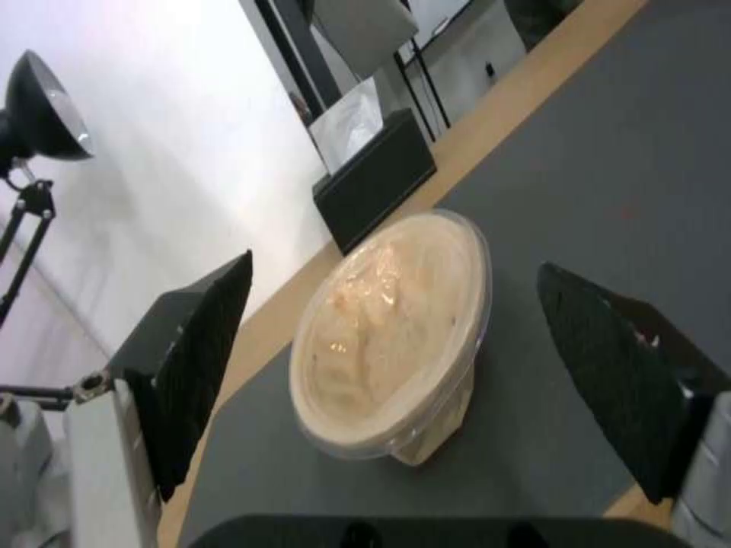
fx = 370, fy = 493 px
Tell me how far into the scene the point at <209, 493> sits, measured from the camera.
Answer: approximately 37.8 cm
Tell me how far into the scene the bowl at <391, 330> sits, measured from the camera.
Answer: approximately 30.2 cm
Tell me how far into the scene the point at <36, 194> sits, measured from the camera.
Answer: approximately 52.6 cm
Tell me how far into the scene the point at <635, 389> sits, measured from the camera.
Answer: approximately 8.3 cm
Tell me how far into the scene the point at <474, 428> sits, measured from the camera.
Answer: approximately 23.1 cm
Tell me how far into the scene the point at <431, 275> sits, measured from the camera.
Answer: approximately 29.3 cm
